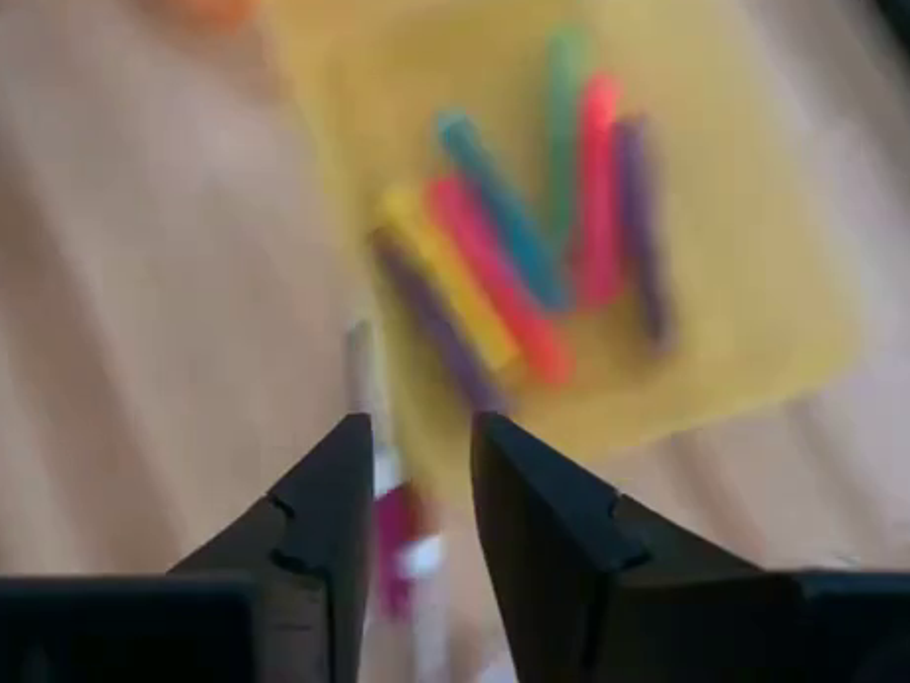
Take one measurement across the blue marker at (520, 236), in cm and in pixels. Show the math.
True span ≈ 8.7 cm
Edge pixels: (448, 113), (563, 309)
Span in the image = √((563 - 448)² + (309 - 113)²) = 227 px
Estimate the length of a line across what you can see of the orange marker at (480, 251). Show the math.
True span ≈ 8.7 cm
Edge pixels: (436, 180), (561, 381)
Span in the image = √((561 - 436)² + (381 - 180)²) = 237 px
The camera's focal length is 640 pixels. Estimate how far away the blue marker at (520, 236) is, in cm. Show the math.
Depth = focal length × true span / span in the image = 640 × 8.7 / 227 = 24.5 cm
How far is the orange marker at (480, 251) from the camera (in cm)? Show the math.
Depth = focal length × true span / span in the image = 640 × 8.7 / 237 = 23.5 cm
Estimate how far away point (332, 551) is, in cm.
6.2
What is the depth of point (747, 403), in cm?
22.6
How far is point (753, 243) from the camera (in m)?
0.229
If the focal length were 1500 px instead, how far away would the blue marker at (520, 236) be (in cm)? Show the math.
Depth = focal length × true span / span in the image = 1500 × 8.7 / 227 = 57.5 cm
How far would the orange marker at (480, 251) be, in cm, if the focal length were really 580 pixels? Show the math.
Depth = focal length × true span / span in the image = 580 × 8.7 / 237 = 21.3 cm
